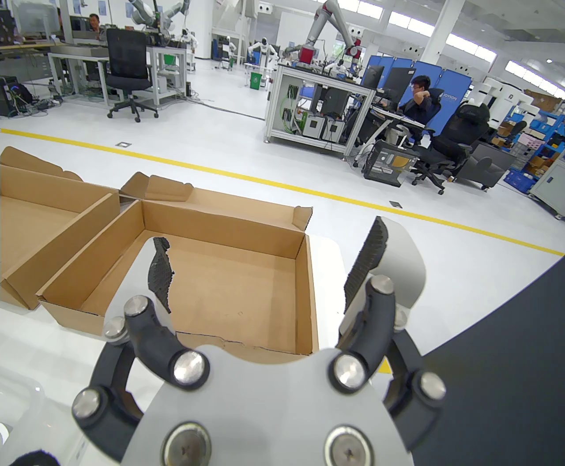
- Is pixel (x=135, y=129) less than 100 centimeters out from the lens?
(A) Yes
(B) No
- B
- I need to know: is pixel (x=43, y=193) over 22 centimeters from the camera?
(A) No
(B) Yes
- B
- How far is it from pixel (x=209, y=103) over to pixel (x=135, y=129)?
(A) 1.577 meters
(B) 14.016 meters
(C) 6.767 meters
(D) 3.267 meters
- A
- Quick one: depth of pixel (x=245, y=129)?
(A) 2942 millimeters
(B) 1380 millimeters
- A
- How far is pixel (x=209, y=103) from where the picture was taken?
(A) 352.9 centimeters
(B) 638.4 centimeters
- A
